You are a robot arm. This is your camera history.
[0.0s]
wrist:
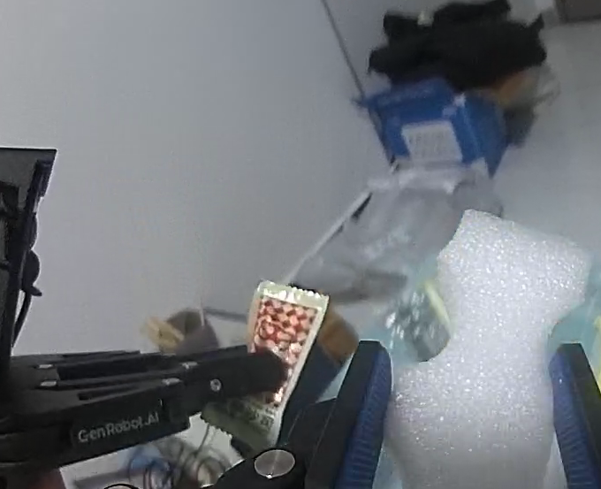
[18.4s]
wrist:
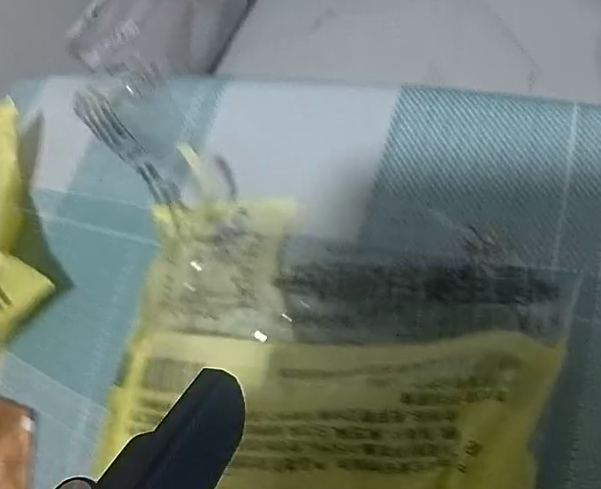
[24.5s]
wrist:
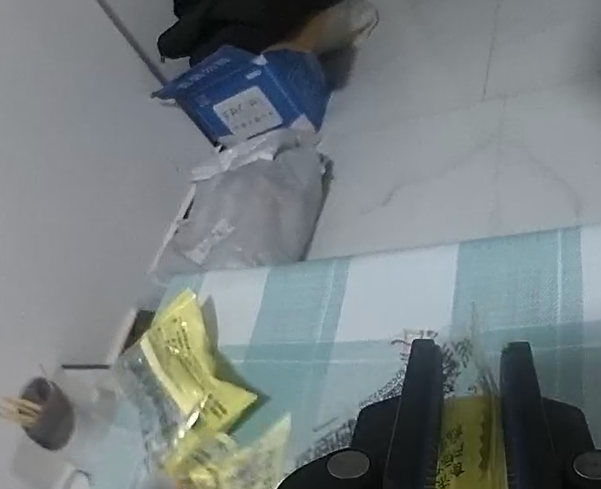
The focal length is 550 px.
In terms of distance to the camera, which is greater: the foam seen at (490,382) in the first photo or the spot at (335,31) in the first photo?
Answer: the spot at (335,31) in the first photo
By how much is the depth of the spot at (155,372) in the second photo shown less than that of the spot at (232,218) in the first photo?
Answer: 1.05 m
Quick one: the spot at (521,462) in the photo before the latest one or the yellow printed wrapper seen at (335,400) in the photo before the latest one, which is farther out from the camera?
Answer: the yellow printed wrapper seen at (335,400) in the photo before the latest one
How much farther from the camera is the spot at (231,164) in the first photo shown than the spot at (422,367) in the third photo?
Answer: 1.09 m
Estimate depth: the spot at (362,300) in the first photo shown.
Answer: about 1.24 m
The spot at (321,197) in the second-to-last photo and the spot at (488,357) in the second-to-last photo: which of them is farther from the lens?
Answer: the spot at (321,197) in the second-to-last photo
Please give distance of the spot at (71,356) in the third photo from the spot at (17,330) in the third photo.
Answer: about 0.14 m
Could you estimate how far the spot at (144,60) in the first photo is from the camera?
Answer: about 1.03 m
